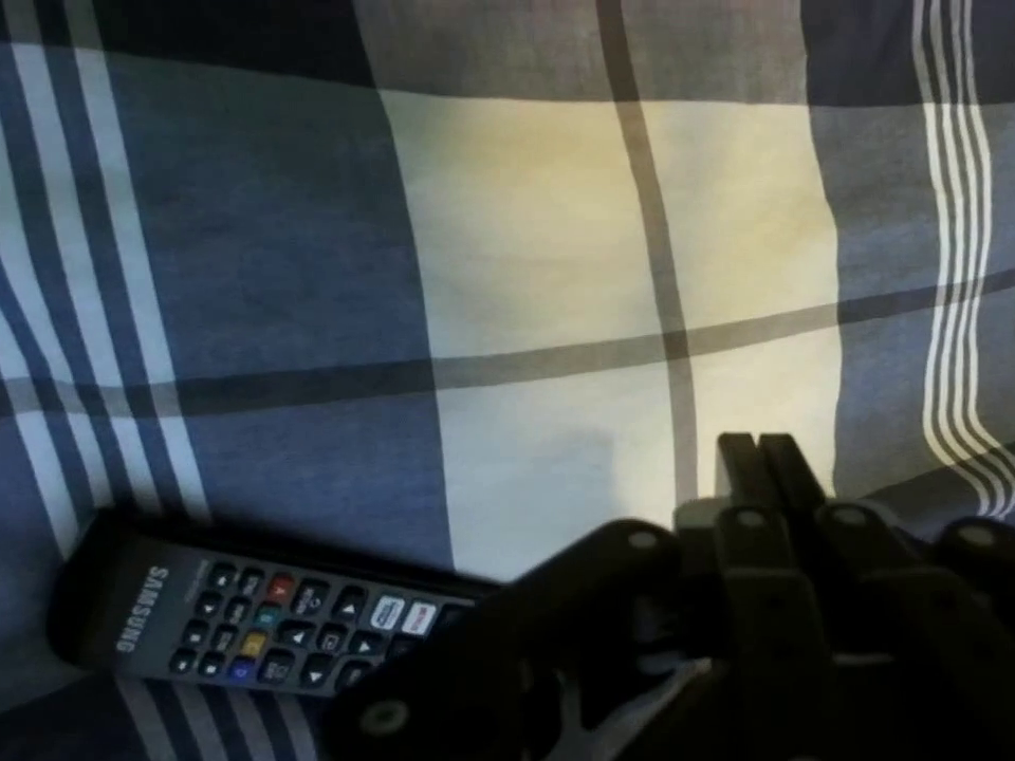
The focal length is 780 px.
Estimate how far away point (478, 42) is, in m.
0.220
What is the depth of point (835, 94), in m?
0.292
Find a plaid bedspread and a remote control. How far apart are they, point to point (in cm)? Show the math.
Plaid bedspread: pixel (400, 255), depth ≈ 20.6 cm
Remote control: pixel (225, 606), depth ≈ 20.2 cm
Difference in the image plane ≈ 10.2 cm
Depth difference = 20.6 - 20.2 = 0.4 cm
Straight-line distance = √(difference in the image plane² + depth difference²) = √(10.2² + 0.4²) = 10.2 cm
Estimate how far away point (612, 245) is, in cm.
23.8
